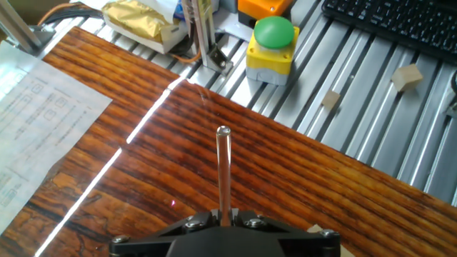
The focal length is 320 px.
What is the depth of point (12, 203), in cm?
45.5
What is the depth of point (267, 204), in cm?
44.8
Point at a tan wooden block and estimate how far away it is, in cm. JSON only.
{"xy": [407, 78], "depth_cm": 49.8}
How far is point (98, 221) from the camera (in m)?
0.443
